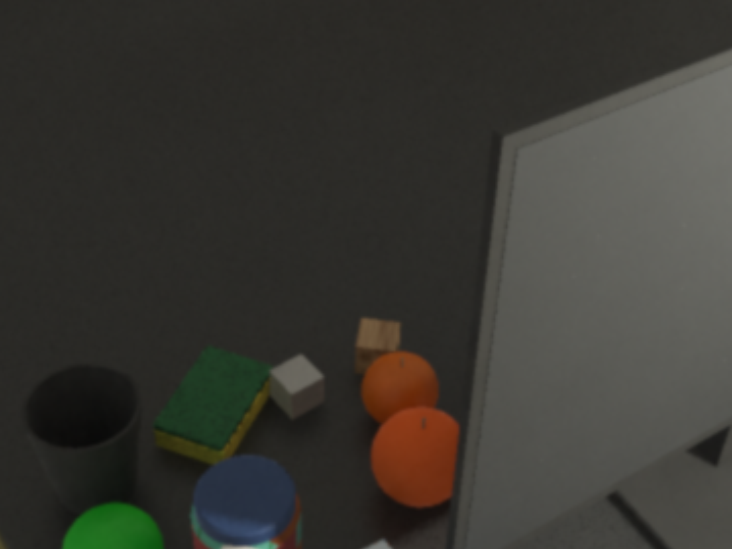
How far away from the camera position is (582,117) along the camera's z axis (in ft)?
2.011

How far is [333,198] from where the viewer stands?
1242 millimetres

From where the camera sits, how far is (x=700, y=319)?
0.811 metres

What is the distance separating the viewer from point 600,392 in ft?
2.613

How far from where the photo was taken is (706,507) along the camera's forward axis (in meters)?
0.983

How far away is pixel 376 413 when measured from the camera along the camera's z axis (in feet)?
3.353
